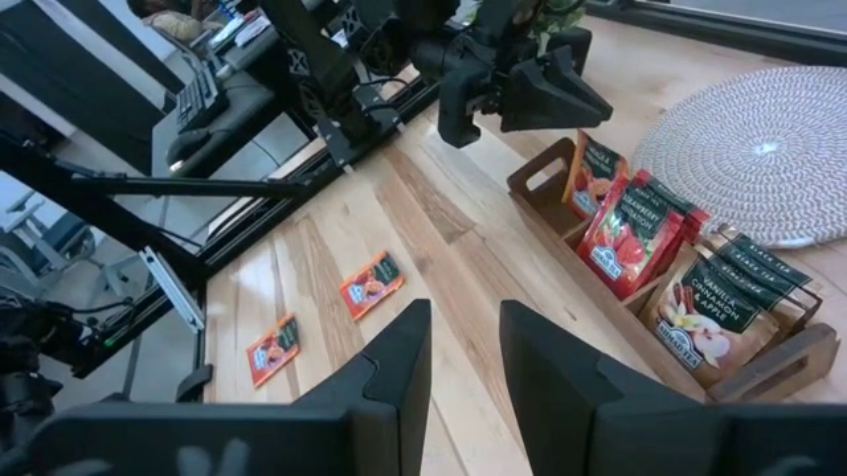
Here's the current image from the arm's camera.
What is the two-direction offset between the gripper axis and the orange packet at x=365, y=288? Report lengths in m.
0.080 to the left and 0.173 down
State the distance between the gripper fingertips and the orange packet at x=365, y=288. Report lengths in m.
0.403
